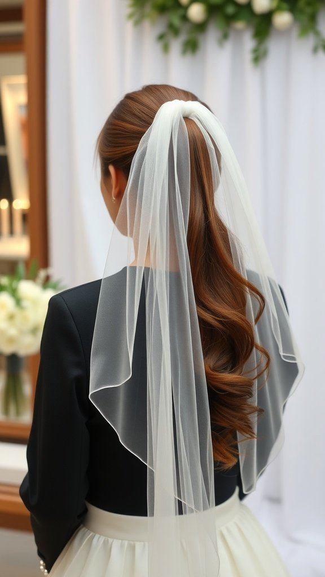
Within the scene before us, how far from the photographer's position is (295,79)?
1583 millimetres

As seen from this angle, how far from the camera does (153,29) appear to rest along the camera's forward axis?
66.8 inches

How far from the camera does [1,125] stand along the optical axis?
6.47 feet

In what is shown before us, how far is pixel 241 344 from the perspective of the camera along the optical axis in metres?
0.79

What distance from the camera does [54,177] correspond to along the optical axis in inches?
72.8

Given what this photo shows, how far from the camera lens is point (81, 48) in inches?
68.7

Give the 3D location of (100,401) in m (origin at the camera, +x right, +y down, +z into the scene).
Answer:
(-0.09, 0.16, 0.73)

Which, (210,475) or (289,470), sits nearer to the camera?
(210,475)

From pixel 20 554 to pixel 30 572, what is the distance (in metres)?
0.07

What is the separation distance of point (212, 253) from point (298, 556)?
1.25m

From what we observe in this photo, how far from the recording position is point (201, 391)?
75 centimetres

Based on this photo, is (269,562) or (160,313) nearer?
(160,313)

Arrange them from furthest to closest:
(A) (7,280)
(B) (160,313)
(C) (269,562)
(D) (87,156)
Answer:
(D) (87,156) > (A) (7,280) > (C) (269,562) > (B) (160,313)

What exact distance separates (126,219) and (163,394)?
25 centimetres

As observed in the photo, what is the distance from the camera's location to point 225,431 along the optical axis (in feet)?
2.72

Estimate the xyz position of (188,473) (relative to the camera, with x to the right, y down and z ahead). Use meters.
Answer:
(0.04, 0.26, 0.74)

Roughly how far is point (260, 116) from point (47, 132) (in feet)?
2.42

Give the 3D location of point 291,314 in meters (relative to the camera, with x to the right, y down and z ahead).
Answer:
(0.41, 0.08, 1.68)

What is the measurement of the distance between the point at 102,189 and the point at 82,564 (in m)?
0.61

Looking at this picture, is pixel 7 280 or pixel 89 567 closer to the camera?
pixel 89 567

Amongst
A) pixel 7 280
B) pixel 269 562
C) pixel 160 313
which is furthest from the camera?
pixel 7 280

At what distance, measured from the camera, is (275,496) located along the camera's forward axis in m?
1.83

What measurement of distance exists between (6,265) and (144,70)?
2.85ft
